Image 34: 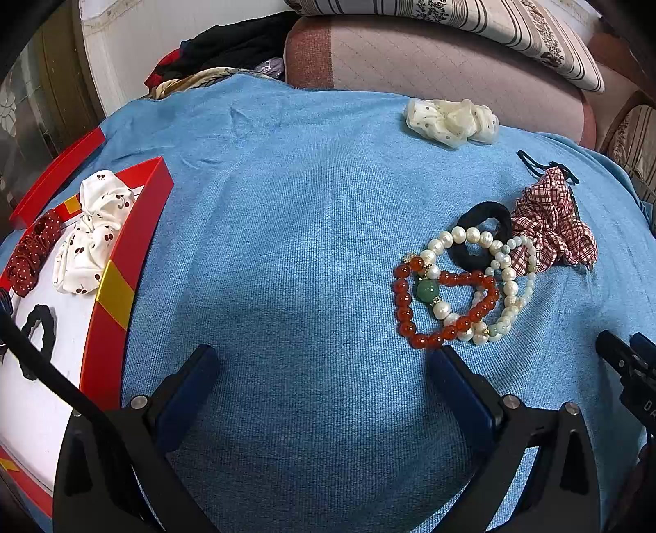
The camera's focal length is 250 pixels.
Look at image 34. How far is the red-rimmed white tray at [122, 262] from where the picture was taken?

105 millimeters

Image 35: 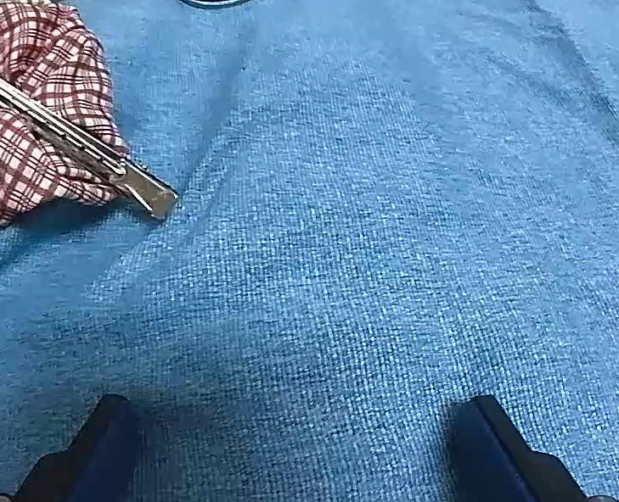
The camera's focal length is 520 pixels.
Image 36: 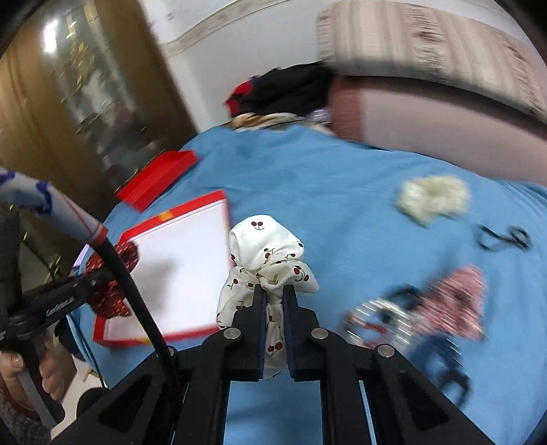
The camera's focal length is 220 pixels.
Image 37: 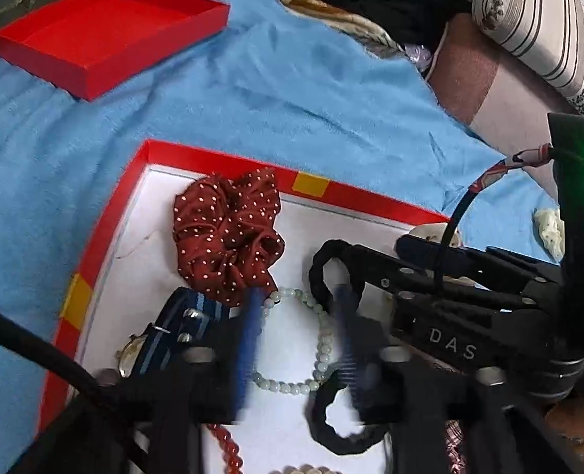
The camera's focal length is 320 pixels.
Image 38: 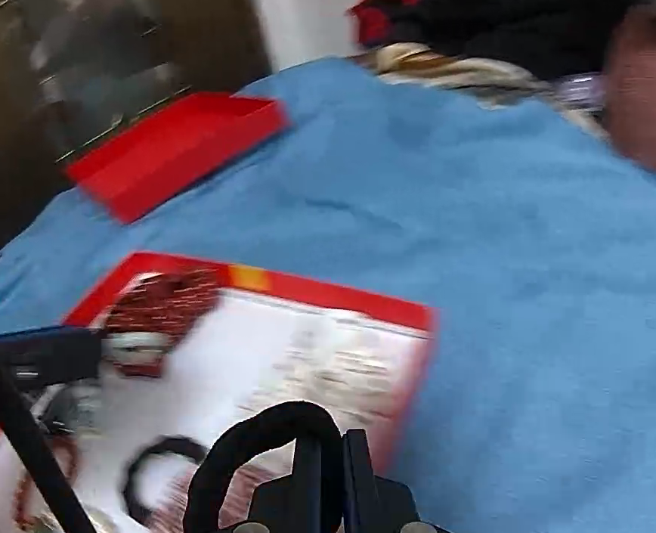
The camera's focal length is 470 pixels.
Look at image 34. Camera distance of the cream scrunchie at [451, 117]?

208 millimeters

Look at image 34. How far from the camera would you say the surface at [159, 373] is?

95 millimeters

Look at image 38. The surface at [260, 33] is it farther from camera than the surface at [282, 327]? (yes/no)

Yes

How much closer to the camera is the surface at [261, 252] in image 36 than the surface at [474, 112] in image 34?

78 millimeters

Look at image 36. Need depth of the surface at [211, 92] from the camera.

980 millimeters

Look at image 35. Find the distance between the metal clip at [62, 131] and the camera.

132 millimeters

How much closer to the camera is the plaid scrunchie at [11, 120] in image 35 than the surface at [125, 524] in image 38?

90 millimeters

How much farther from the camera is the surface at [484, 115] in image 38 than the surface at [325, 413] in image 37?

313 millimeters

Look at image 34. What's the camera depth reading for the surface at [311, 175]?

176 millimeters

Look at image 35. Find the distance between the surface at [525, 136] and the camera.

166 millimeters

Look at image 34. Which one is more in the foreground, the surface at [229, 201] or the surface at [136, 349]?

The surface at [136, 349]

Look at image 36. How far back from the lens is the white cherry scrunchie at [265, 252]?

132 millimeters

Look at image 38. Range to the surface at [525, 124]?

449 millimeters

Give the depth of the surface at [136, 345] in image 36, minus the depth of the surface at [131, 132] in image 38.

-410 millimeters

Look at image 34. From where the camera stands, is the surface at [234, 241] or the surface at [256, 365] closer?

The surface at [256, 365]

